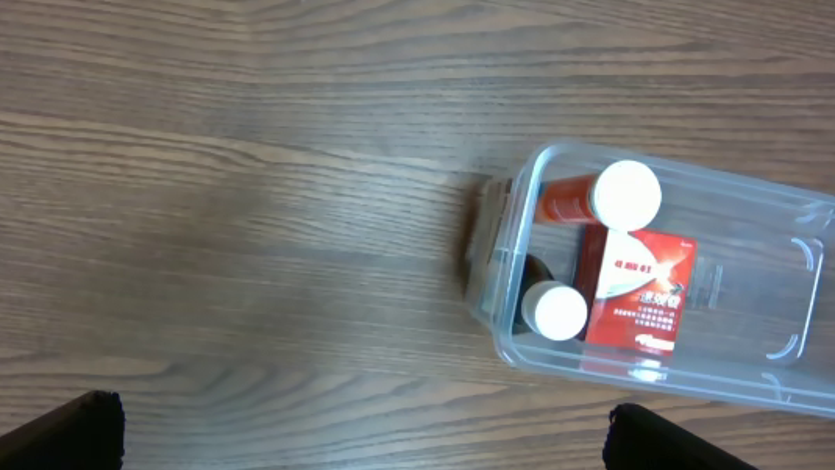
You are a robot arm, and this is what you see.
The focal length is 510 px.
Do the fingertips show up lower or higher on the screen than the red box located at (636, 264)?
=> In the shot, the fingertips appear lower than the red box located at (636, 264).
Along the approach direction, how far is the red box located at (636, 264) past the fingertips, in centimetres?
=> Ignoring sideways offset, the red box located at (636, 264) is ahead of the fingertips along the tool axis by 24.2 centimetres.
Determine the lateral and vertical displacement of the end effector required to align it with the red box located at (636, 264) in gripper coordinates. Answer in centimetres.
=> In the gripper's own frame, pointing the fingers straight at the red box located at (636, 264) calls for a shift of 19.3 centimetres right and 9.9 centimetres down.
